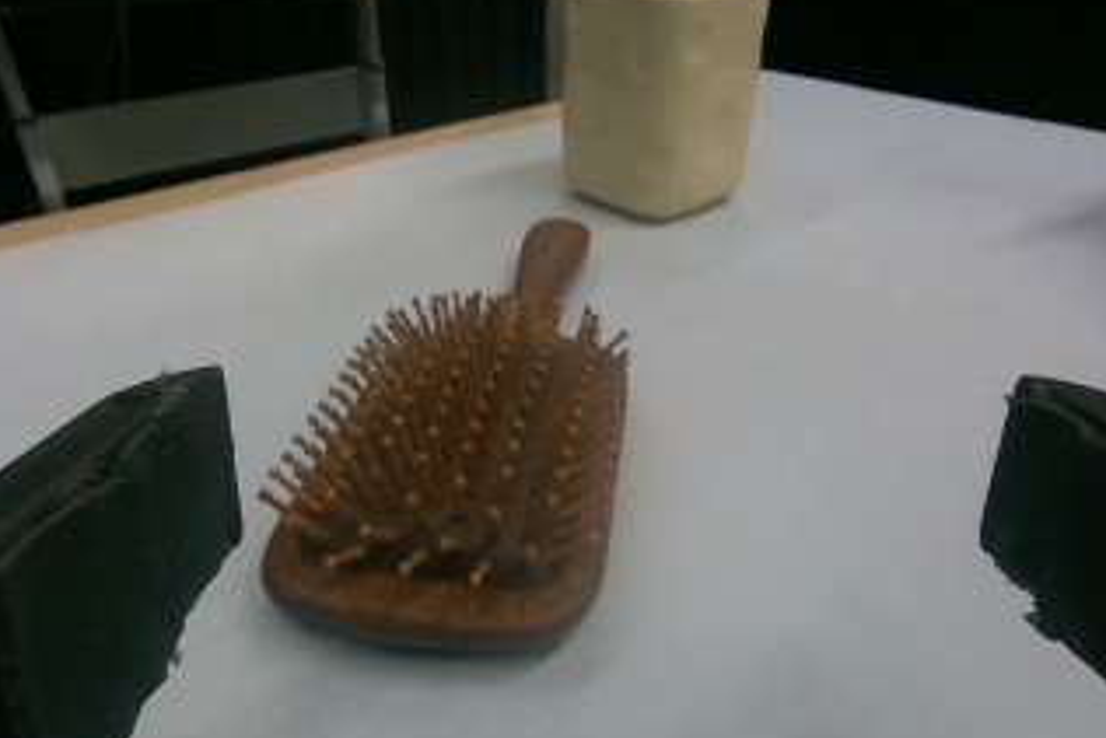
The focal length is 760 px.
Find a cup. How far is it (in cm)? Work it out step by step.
Position in the image: (663, 89)
Edge pixels: (565, 92), (754, 99)
Size in the image = sqrt((754 - 565)**2 + (99 - 92)**2) = 189 px
Actual size ~ 9.8 cm
Depth = focal length * actual size / size in the image = 760 * 9.8 / 189 = 39.4 cm
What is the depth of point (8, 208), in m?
1.543
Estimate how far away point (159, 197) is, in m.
0.444
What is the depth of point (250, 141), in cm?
176.5
